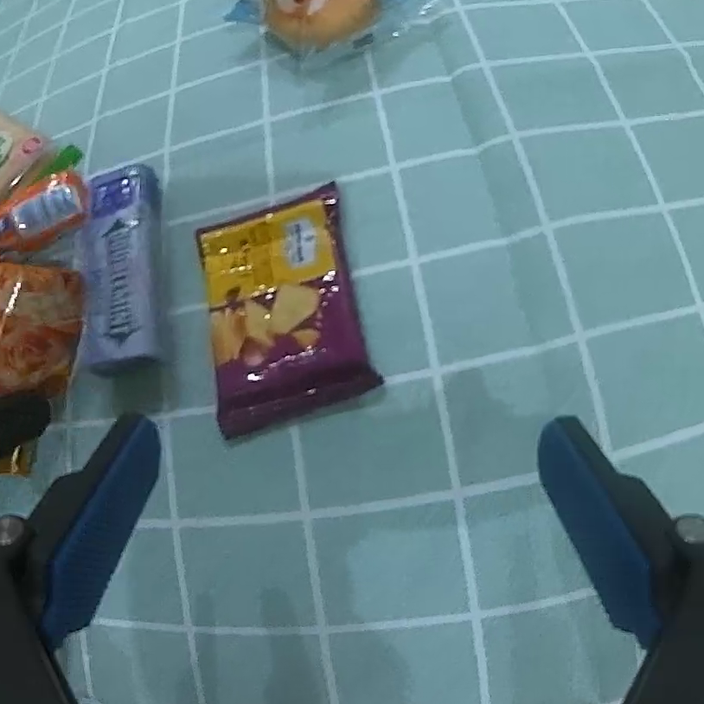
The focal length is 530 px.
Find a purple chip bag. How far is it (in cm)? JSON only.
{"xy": [290, 353], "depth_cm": 14.9}
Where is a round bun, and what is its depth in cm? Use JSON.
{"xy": [318, 5], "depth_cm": 18.5}
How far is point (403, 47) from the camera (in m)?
0.197
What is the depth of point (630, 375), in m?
0.136
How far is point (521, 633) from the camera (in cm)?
11.4
